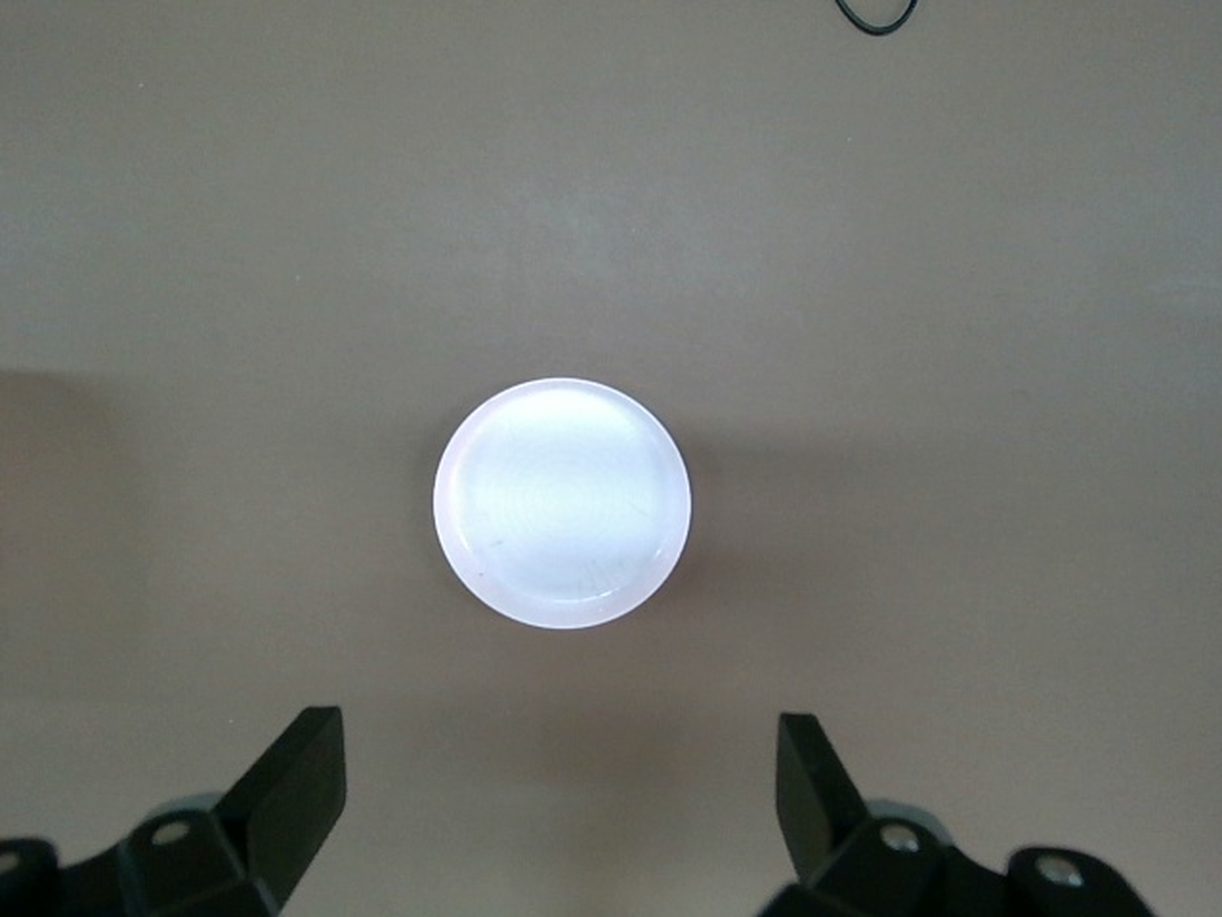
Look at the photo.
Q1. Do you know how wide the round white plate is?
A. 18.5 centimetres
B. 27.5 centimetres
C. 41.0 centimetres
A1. A.

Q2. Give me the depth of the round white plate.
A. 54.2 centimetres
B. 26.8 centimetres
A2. A.

